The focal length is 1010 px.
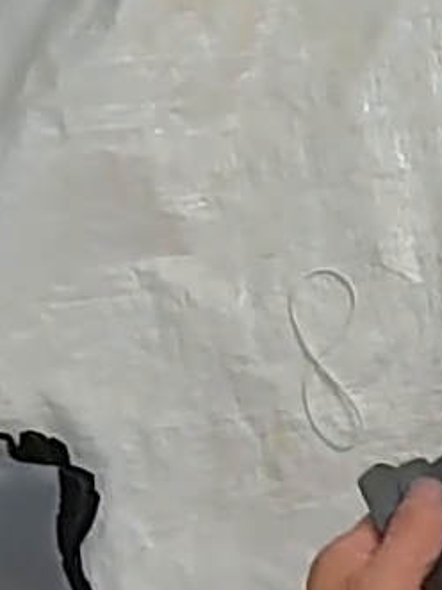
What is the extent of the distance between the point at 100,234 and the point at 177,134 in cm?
6.5

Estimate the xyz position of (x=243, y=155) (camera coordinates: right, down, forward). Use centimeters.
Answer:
(1.3, -7.2, 54.5)

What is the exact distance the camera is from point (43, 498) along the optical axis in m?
0.513

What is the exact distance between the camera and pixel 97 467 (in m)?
0.536

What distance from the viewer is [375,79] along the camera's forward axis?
0.535 meters

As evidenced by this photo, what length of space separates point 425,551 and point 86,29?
1.091 feet

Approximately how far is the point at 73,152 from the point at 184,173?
56 millimetres

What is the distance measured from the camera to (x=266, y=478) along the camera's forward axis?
511 mm

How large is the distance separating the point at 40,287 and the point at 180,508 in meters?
0.137

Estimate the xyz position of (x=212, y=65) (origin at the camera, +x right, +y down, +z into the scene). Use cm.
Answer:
(-0.3, -11.8, 54.6)

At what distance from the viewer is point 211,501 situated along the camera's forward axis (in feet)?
1.701

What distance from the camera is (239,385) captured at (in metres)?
0.524

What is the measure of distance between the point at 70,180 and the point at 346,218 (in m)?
0.143

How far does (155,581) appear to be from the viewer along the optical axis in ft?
1.699

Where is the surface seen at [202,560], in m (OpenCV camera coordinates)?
(-0.010, 0.137, 0.513)

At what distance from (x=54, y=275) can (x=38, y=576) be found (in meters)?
0.156

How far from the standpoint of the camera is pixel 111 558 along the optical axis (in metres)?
0.526

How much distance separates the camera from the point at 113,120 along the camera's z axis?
0.540 meters
